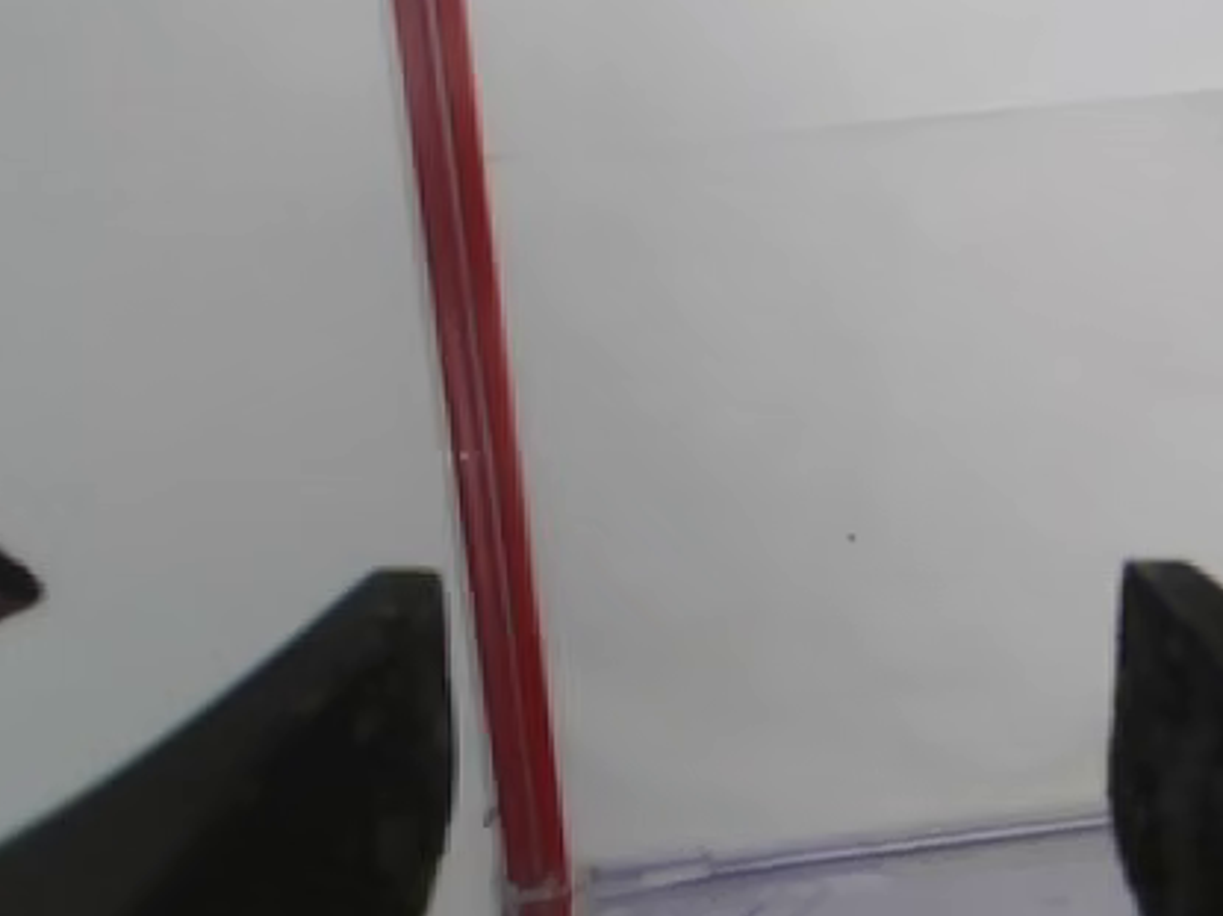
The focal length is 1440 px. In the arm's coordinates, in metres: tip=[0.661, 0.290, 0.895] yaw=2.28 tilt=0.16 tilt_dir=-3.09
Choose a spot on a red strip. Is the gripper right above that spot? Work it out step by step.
Red strip: at (464, 434)
Spot straight below the gripper: (705, 327)
Gap right in the picture ≈ -0.039 m
Gap up in the picture ≈ -0.016 m
Picture right, in the arm's axes = (cos(yaw), sin(yaw)) = (cos(2.28), sin(2.28)) = (-0.651, 0.759)
Picture up, in the arm's axes = (-sin(yaw), cos(yaw)) = (-0.759, -0.651)
Move = gap right × picture right + gap up × picture up = -0.039 × (-0.651, 0.759) + (-0.016) × (-0.759, -0.651) = (0.038, -0.019) m
New position = tip + move = (0.661, 0.290) + (0.038, -0.019) = (0.699, 0.271) m
Distance to move = √(0.038² + (-0.019)²) = 0.042 m
Lined up (within 0.02 m)? 0.042 ≥ 0.02, so no
